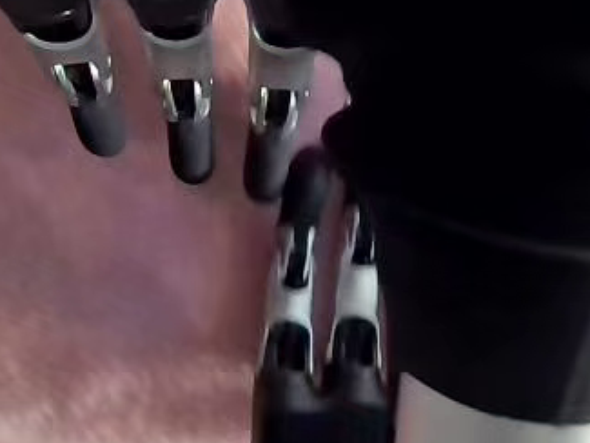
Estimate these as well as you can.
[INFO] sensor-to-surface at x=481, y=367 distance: 6.6 centimetres
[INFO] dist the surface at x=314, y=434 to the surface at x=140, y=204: 9.1 centimetres
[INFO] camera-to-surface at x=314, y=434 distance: 13.4 centimetres
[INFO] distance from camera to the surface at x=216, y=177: 17.3 centimetres
